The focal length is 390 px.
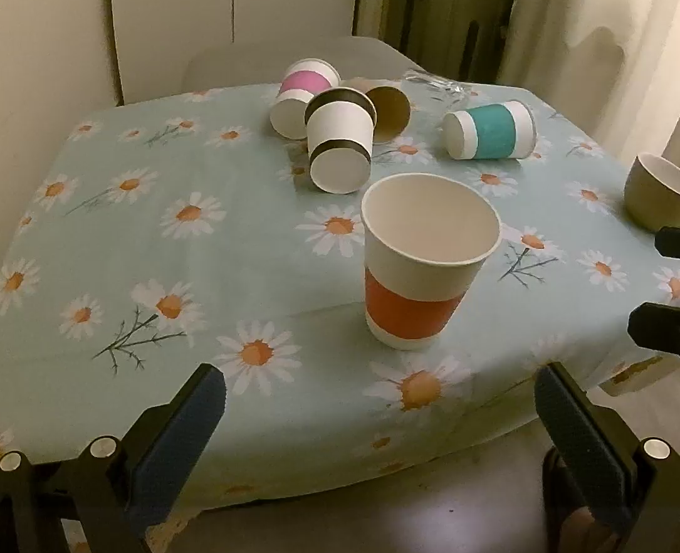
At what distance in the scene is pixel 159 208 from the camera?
32.1 centimetres

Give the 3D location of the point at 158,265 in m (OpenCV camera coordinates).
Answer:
(-0.140, -0.007, 0.276)

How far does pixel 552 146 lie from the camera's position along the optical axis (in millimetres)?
455

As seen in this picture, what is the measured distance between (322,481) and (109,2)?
5.663 feet

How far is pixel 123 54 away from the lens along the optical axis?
118.7 cm

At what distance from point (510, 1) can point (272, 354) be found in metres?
1.304

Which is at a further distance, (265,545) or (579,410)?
(265,545)

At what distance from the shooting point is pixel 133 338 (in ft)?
0.762

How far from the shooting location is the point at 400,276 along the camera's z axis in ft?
0.596

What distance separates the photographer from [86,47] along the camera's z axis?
941mm

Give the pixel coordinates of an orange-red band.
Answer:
(412,316)

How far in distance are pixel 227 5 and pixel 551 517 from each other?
177.8 cm

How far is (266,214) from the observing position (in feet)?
1.052

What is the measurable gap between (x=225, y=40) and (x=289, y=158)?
4.194 ft

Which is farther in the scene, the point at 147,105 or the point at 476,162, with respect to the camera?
the point at 147,105

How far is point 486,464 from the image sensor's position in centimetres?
55.7

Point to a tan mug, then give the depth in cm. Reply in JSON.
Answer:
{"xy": [663, 192], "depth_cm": 29.6}

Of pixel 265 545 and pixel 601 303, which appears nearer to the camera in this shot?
pixel 601 303

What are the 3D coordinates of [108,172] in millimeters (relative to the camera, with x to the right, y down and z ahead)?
(-257, -109, 360)

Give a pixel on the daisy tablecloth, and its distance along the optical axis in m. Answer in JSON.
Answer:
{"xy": [143, 242], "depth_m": 0.292}
